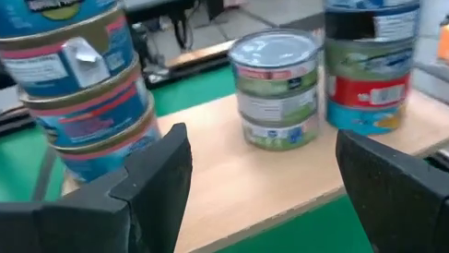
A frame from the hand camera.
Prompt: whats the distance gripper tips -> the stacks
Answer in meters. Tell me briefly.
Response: Straight-line range from the fingertips to the stacks: 0.154 m.

